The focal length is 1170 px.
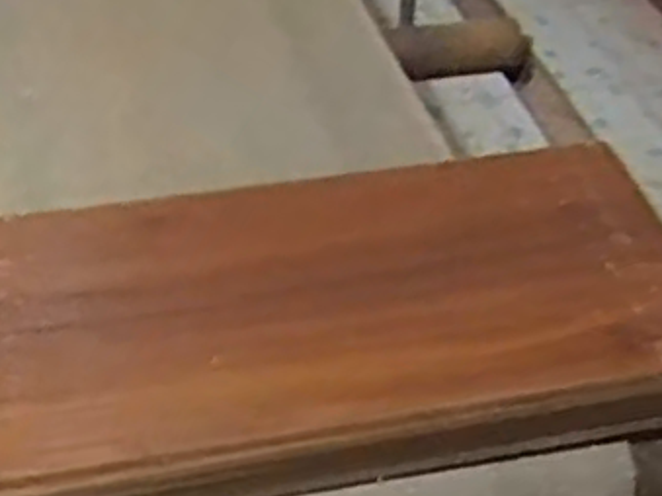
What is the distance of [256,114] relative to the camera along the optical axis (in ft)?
3.477

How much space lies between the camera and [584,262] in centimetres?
83.7

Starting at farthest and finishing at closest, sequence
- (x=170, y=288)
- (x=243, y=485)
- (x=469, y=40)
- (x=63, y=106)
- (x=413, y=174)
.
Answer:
(x=469, y=40), (x=63, y=106), (x=413, y=174), (x=170, y=288), (x=243, y=485)

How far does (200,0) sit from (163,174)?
230 mm

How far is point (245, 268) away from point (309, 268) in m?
0.045

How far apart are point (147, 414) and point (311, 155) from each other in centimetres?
41.5

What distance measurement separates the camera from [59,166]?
1036mm

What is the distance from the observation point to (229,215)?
2.807ft

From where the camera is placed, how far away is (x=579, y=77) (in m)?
2.887

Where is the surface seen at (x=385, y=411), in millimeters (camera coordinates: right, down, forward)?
(34, 101, 718)

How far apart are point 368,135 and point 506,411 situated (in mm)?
391

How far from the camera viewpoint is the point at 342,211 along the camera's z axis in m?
0.869

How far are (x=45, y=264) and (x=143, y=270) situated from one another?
65 mm

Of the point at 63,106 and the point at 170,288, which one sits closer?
the point at 170,288

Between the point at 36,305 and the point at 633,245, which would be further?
the point at 633,245

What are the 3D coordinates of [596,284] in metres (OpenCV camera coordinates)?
(0.186, 0.025, 0.816)

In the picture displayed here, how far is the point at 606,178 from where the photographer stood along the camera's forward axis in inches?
36.22

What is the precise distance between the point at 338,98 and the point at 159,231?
11.42 inches

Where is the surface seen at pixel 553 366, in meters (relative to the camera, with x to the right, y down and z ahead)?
(0.145, 0.077, 0.756)

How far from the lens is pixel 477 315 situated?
784 mm

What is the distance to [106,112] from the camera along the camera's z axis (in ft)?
3.509

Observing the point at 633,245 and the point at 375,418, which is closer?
the point at 375,418

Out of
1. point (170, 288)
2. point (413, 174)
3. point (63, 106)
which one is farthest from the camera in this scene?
point (63, 106)
